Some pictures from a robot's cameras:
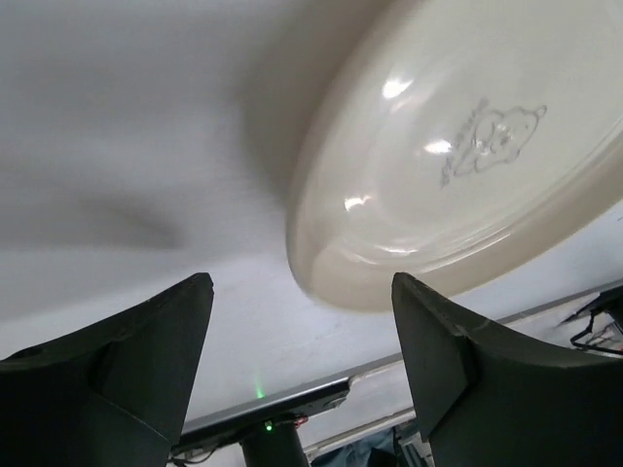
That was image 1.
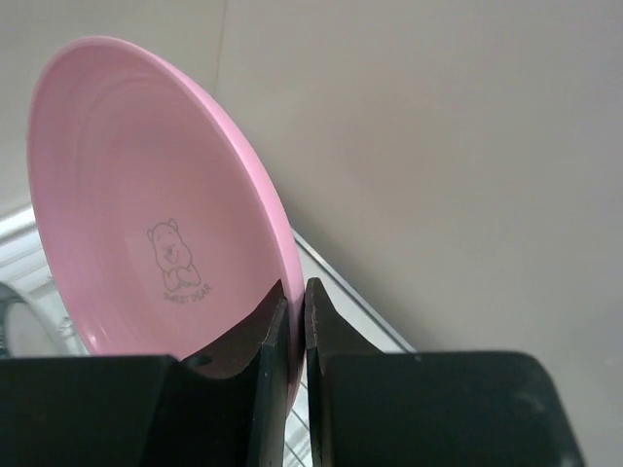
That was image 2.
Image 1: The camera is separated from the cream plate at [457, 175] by 172 mm.
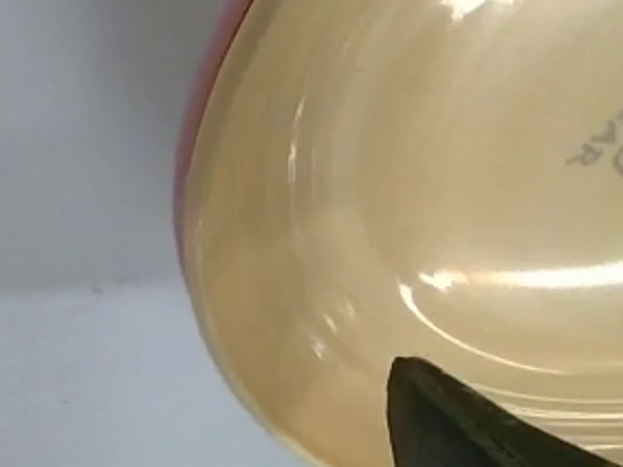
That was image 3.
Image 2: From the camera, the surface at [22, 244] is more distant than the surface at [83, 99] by 309 mm.
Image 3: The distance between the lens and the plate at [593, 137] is 161 mm.
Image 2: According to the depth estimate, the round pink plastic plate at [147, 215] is 206 mm from the camera.
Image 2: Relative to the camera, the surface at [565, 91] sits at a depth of 332 mm.
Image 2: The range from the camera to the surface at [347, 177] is 552 mm.
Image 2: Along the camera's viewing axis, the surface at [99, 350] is 224 mm out.
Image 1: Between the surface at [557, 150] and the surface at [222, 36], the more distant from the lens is the surface at [557, 150].
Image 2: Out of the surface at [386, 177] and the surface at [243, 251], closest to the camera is the surface at [243, 251].
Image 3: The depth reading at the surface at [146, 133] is 179 mm.
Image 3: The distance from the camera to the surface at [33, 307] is 219 mm.
